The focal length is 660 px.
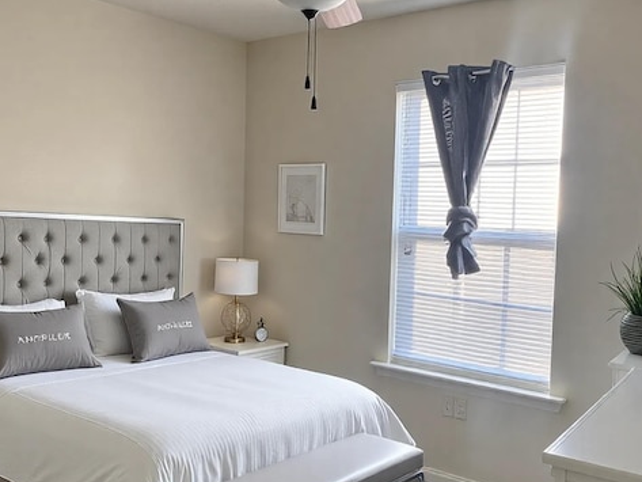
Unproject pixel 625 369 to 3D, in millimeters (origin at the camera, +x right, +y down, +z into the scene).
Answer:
(1165, 494, 2525)

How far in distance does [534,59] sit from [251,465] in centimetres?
240

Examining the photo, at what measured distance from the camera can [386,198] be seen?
12.9 feet

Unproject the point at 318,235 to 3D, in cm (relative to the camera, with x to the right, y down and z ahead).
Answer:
(-2, -3, 425)

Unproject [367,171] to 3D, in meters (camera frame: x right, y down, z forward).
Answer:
(0.28, -0.42, 4.01)

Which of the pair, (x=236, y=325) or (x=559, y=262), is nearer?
(x=559, y=262)

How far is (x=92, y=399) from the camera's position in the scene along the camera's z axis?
2.70 m

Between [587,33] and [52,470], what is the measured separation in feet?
10.0

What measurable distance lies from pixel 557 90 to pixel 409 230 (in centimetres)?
111

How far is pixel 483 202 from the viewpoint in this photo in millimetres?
3584

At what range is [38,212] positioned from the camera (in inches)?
143

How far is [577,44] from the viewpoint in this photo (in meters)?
3.26

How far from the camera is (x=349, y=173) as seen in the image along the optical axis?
4.10 m

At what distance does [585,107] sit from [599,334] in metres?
1.10

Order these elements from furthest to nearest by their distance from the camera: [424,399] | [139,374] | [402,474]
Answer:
[424,399] → [139,374] → [402,474]

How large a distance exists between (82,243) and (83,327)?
1.99 ft

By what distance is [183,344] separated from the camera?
12.1ft

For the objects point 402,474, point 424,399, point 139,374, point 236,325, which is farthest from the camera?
point 236,325

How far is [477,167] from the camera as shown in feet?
11.4

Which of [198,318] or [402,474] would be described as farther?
[198,318]

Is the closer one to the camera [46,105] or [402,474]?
[402,474]

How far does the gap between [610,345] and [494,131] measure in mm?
1215

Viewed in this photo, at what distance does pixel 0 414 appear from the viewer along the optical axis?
272cm
